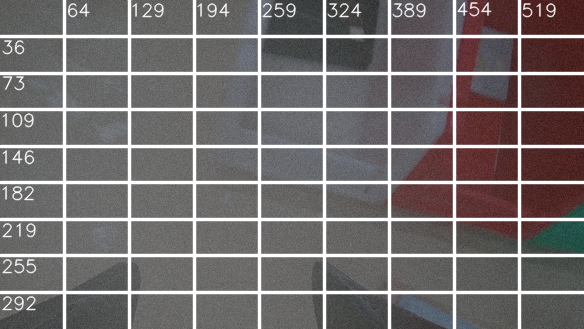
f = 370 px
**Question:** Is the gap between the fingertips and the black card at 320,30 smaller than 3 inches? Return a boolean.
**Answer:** false

